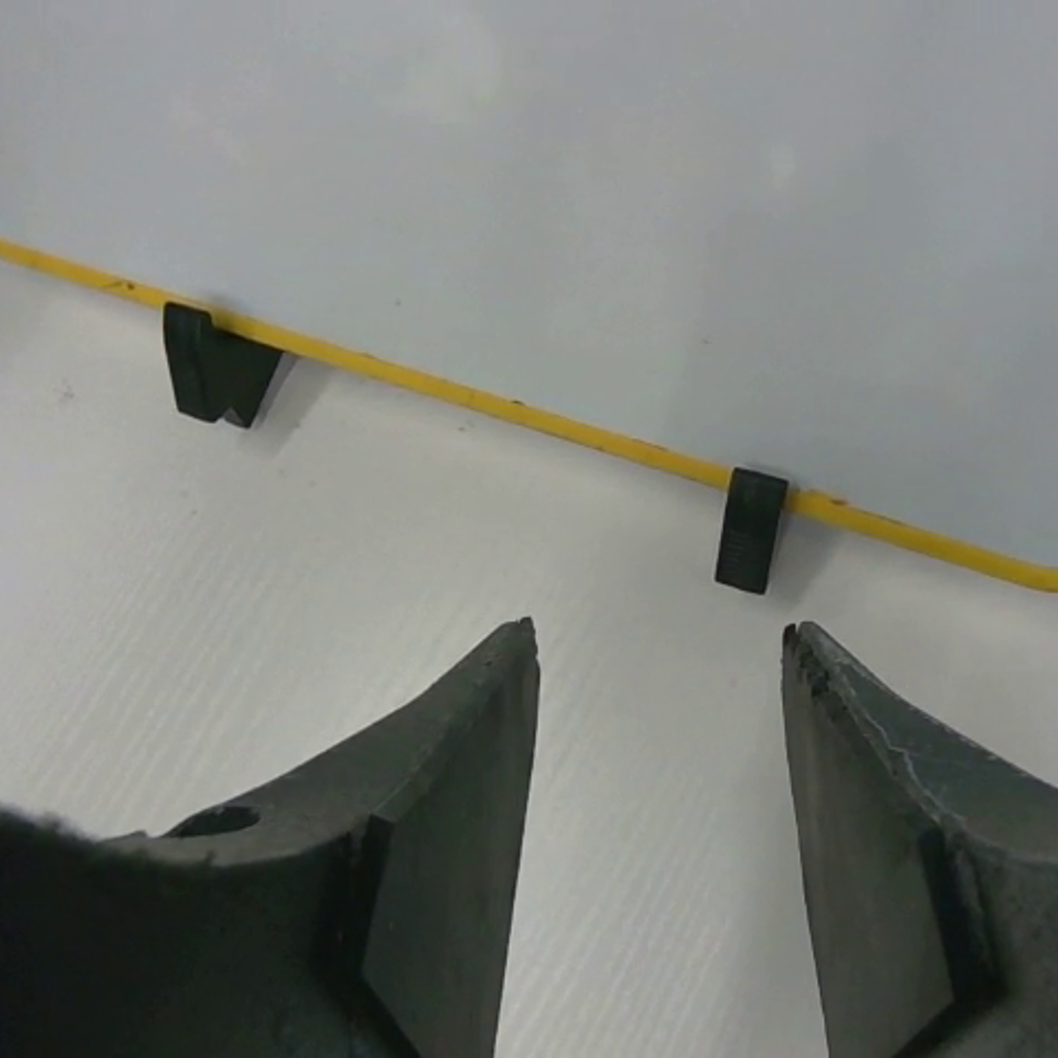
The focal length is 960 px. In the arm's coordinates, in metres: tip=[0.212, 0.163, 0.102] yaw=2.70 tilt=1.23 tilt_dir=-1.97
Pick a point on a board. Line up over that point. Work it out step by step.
Board: pixel (909, 254)
Where the gripper would land: (701, 724)
Error right in the picture ≈ 0.045 m
Error up in the picture ≈ 0.071 m
Picture right, in the arm's axes = (cos(yaw), sin(yaw)) = (cos(2.70), sin(2.70)) = (-0.904, 0.427)
Picture up, in the arm's axes = (-sin(yaw), cos(yaw)) = (-0.427, -0.904)
Move = error right × picture right + error up × picture up = 0.045 × (-0.904, 0.427) + 0.071 × (-0.427, -0.904) = (-0.071, -0.045) m
Goal = tip + move = (0.212, 0.163) + (-0.071, -0.045) = (0.141, 0.118) m
Length of the move = √((-0.071)² + (-0.045)²) = 0.084 m
Lined up before the move (within 0.02 m)? 0.084 ≥ 0.02, so no
